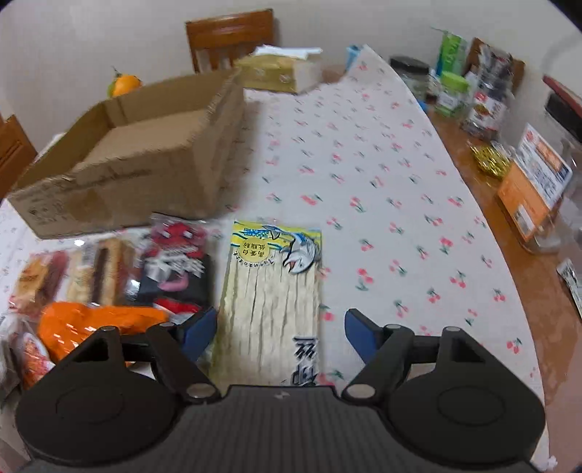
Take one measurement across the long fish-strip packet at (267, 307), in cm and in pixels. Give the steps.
Actual size: about 6.8 cm
Edge pixels: (219, 303), (318, 312)
Apparent size = sqrt((318 - 219)^2 + (312 - 303)^2) = 99 px
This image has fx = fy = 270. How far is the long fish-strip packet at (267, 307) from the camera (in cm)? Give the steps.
Depth = focal length * actual size / apparent size = 270 * 6.8 / 99 = 18.5 cm
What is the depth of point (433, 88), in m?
0.377
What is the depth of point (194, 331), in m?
0.113
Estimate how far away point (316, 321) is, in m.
0.169
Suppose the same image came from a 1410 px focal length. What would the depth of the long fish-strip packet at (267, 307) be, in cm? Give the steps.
Depth = focal length * actual size / apparent size = 1410 * 6.8 / 99 = 96.8 cm
